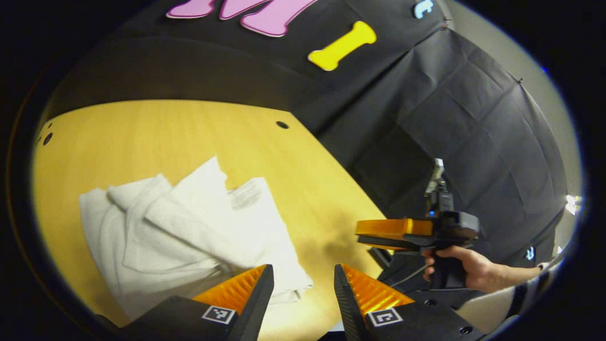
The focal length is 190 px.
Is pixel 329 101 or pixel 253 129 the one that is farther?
pixel 329 101

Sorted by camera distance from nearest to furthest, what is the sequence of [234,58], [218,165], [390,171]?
1. [218,165]
2. [234,58]
3. [390,171]

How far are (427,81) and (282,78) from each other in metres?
0.812

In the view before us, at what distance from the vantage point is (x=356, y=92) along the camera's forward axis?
2.707ft

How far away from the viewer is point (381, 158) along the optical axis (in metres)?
0.975

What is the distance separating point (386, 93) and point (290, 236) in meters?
0.945

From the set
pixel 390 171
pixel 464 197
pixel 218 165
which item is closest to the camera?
pixel 218 165

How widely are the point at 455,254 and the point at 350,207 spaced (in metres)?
0.292

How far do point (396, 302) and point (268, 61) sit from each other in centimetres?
62.5

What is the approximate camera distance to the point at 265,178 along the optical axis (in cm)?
31.9

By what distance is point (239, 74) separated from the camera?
46.3 cm

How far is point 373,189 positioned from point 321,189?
71.5cm

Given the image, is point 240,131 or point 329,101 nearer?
point 240,131

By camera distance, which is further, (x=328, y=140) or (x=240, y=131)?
(x=328, y=140)

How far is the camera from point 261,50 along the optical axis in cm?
41.1

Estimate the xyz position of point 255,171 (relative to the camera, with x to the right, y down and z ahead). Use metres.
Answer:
(-0.085, 0.001, 0.321)

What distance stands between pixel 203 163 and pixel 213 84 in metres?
0.363

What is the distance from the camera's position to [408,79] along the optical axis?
800 millimetres

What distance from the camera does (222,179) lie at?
0.247 meters

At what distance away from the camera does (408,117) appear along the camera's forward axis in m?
0.844

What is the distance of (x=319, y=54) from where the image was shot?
490mm

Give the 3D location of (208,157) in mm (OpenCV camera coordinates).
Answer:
(-152, -26, 267)

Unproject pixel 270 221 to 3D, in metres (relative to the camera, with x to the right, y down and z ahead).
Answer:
(-0.045, 0.079, 0.240)
